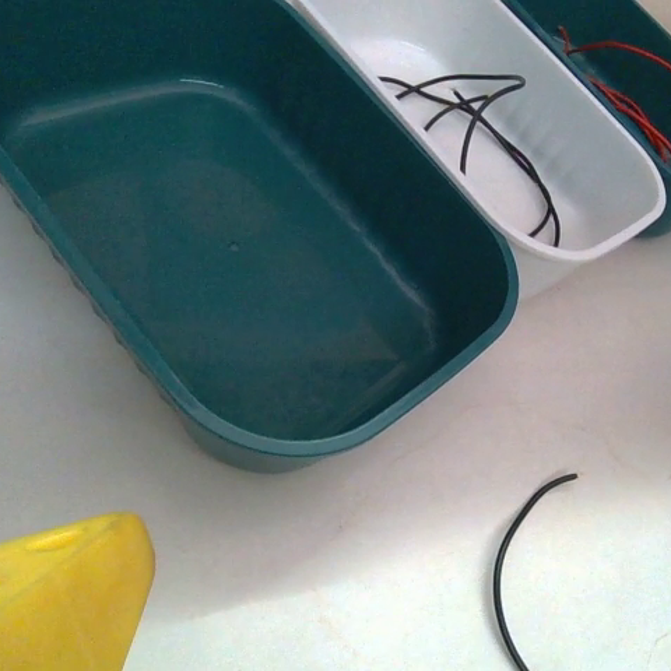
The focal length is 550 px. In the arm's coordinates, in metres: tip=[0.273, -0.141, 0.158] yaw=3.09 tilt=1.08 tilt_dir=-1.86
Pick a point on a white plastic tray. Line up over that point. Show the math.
White plastic tray: pixel (605, 185)
Where the gripper would land: (274, 621)
Gap right in the image ≈ 0.178 m
Gap up in the image ≈ 0.264 m
Image right, in the arm's axes = (cos(yaw), sin(yaw)) = (cos(3.09), sin(3.09)) = (-0.999, 0.052)
Image up, in the arm's axes = (-sin(yaw), cos(yaw)) = (-0.052, -0.999)
Move = gap right * image right + gap up * image up = 0.178 * (-0.999, 0.052) + 0.264 * (-0.052, -0.999) = (-0.192, -0.254) m
New position = tip + move = (0.273, -0.141) + (-0.192, -0.254) = (0.081, -0.395) m
Length of the move = sqrt((-0.192)^2 + (-0.254)^2) = 0.318 m
Lined up before moving (within 0.02 m)? 0.318 >= 0.02, so no
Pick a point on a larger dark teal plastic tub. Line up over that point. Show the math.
Larger dark teal plastic tub: pixel (290, 266)
Where the gripper would land: (274, 621)
Gap right in the image ≈ -0.014 m (as if seen from straight overhead; perspective puts the point's pixel right of the landing spot)
Gap up in the image ≈ 0.161 m
Image right, in the arm's axes = (cos(yaw), sin(yaw)) = (cos(3.09), sin(3.09)) = (-0.999, 0.052)
Image up, in the arm's axes = (-sin(yaw), cos(yaw)) = (-0.052, -0.999)
Move = gap right * image right + gap up * image up = -0.014 * (-0.999, 0.052) + 0.161 * (-0.052, -0.999) = (0.006, -0.162) m
New position = tip + move = (0.273, -0.141) + (0.006, -0.162) = (0.279, -0.303) m
Length of the move = sqrt(0.006^2 + (-0.162)^2) = 0.162 m
Lined up before moving (within 0.02 m)? 0.162 >= 0.02, so no
